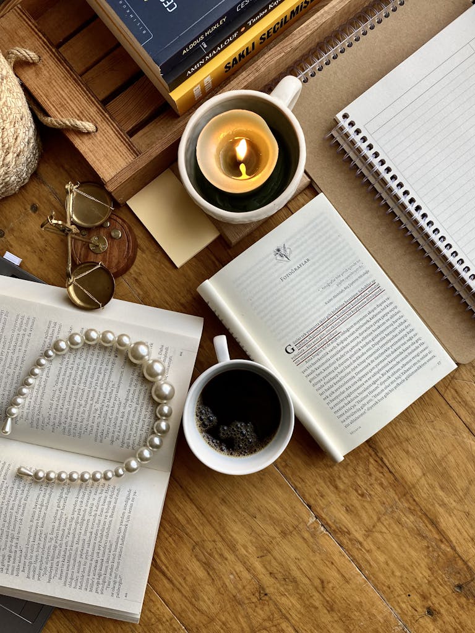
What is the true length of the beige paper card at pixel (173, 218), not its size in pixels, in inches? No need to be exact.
I'd say 3 in.

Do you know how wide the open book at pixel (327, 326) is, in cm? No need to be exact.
12 cm, roughly.

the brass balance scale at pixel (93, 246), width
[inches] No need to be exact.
Roughly 4 in.

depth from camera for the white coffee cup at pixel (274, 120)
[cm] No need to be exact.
It's about 64 cm away.

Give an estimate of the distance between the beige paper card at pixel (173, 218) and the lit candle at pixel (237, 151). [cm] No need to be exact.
roughly 9 cm

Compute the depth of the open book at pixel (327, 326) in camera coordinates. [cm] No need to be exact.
Roughly 68 cm.

